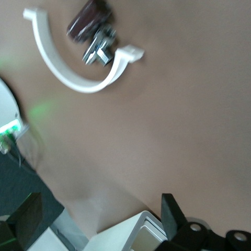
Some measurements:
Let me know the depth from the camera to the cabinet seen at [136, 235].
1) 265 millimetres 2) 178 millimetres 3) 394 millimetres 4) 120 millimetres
3
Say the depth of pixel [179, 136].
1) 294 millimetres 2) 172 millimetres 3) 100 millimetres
1
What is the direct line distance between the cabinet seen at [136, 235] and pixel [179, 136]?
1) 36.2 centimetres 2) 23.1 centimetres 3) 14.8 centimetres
2
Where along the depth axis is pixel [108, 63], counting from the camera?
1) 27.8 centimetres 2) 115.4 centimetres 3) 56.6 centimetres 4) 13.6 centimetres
1
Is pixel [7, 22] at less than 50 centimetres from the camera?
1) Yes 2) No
1
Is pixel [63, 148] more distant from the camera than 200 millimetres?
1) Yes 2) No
1
